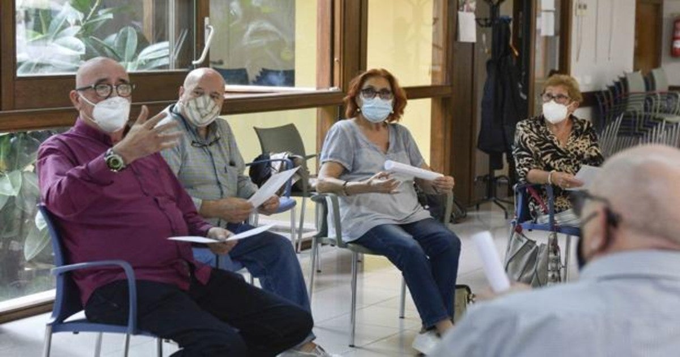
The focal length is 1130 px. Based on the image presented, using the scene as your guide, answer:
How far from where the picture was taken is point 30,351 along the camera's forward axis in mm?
4742

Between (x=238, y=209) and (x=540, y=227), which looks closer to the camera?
(x=238, y=209)

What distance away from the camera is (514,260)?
555cm

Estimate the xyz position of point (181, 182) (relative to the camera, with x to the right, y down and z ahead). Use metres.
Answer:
(-0.61, 0.02, 4.36)

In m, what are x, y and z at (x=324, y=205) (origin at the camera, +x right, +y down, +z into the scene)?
(-0.07, 0.12, 4.98)

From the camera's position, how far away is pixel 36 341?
489 cm

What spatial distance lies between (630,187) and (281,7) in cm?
552

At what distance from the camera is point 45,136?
5.18 m

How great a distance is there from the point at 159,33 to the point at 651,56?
9.59 metres

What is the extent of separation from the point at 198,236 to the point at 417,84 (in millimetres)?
4684

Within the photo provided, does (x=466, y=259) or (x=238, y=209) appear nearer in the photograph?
(x=238, y=209)

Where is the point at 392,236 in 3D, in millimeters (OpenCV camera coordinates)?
(225, 244, 4809)

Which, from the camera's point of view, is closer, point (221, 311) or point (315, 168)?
point (221, 311)

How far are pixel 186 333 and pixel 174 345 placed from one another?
156 centimetres

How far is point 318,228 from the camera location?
5387 mm

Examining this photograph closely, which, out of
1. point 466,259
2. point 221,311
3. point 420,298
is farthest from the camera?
point 466,259

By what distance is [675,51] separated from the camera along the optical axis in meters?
13.9

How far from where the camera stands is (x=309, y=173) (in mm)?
6656

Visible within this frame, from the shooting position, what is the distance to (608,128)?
36.6 ft

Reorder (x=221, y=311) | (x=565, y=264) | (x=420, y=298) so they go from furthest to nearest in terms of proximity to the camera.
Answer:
(x=565, y=264), (x=420, y=298), (x=221, y=311)

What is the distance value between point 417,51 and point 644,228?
267 inches

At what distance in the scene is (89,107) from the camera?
3740 millimetres

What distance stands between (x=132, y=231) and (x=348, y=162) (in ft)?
5.27
